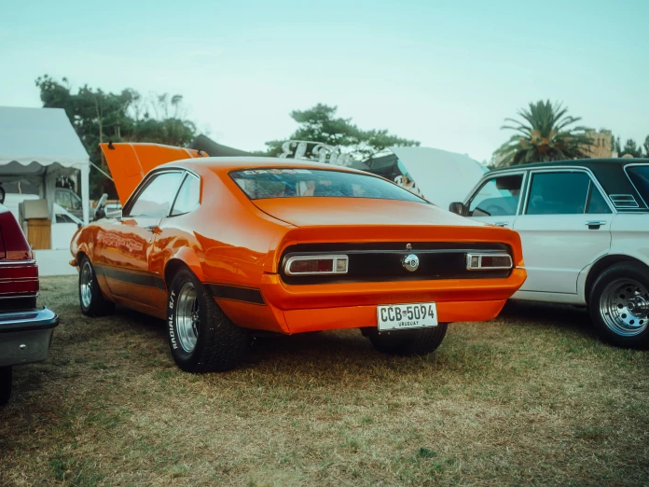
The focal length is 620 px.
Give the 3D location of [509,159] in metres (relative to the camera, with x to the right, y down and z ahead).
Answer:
(10.18, -4.65, 34.54)

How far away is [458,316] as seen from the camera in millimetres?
3577

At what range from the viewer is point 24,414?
119 inches

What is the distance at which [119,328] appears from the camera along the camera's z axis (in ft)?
17.4

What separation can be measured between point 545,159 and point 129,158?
27.3 meters

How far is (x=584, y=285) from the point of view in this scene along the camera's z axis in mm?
5184

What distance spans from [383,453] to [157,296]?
2.25 metres

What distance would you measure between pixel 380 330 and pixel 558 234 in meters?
2.79

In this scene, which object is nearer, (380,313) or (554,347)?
(380,313)

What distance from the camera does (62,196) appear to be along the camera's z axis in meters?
19.0

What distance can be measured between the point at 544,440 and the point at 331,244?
52.4 inches

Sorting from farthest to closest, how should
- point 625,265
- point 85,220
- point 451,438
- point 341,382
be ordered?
point 85,220
point 625,265
point 341,382
point 451,438

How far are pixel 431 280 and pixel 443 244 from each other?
0.21 metres

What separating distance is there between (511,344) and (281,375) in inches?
80.9

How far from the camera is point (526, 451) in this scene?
2.67 meters

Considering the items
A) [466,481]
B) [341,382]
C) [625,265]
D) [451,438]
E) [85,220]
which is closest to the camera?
[466,481]

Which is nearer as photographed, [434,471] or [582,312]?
[434,471]

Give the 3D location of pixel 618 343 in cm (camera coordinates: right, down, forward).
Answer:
(222, 76, 476)

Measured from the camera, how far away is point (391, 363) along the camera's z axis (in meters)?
4.15

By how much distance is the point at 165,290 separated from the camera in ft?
13.5

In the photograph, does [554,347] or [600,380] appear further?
[554,347]

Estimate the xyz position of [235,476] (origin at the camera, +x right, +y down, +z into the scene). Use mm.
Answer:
(-342, 894, 2385)

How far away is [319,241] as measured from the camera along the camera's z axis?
3.09 meters
